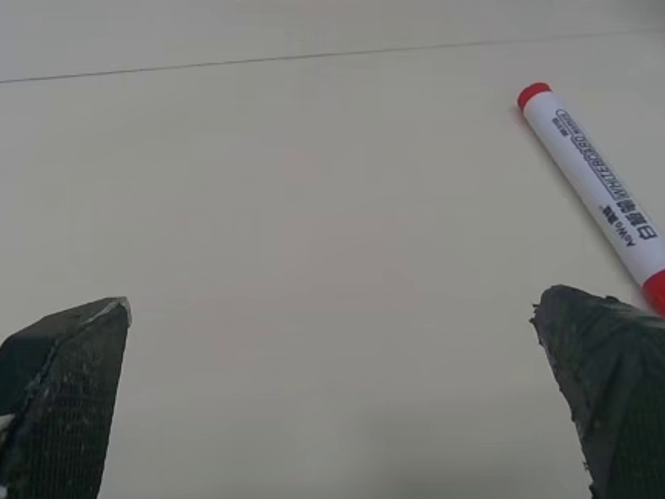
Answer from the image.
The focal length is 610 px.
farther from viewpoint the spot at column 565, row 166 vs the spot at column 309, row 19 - the spot at column 309, row 19
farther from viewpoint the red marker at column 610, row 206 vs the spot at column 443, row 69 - the spot at column 443, row 69
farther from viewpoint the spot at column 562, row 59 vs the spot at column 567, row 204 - the spot at column 562, row 59
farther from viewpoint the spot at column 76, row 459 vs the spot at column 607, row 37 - the spot at column 607, row 37
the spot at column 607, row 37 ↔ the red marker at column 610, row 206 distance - 5.1 in
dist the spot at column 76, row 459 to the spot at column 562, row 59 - 11.0 in
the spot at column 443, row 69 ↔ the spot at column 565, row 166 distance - 3.3 in
